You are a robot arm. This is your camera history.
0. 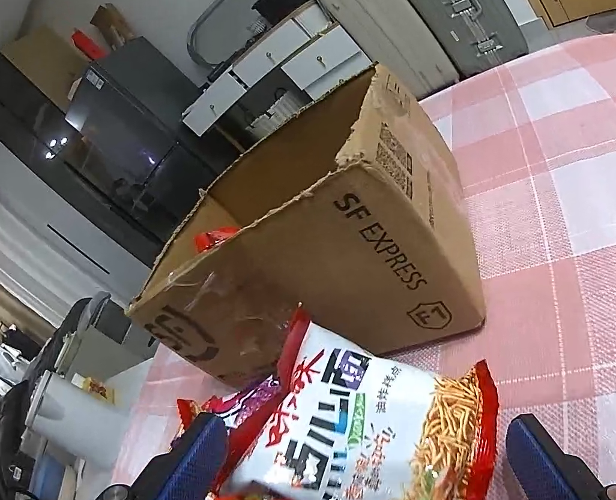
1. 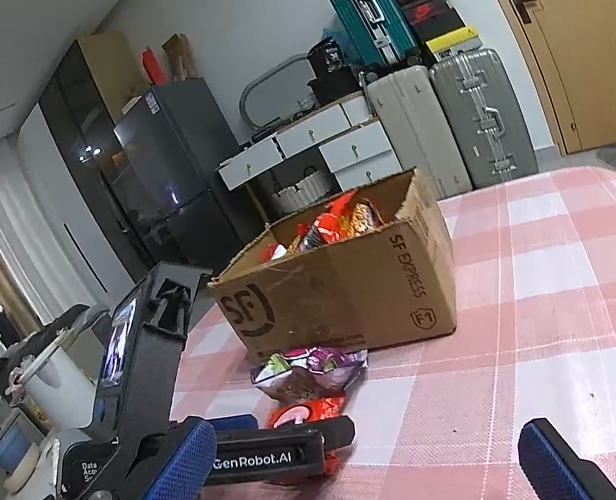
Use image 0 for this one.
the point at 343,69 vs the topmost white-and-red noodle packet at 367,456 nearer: the topmost white-and-red noodle packet at 367,456
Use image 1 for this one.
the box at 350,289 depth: 309 mm
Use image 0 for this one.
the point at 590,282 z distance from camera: 147 mm
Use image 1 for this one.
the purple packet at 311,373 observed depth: 273 mm
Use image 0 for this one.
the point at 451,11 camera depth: 1574 mm
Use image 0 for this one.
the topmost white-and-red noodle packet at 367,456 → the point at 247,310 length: 112 mm
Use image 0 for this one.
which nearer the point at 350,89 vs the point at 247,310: the point at 247,310
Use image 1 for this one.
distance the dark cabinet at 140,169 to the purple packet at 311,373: 2870 mm
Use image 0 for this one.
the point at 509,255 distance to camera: 199 mm
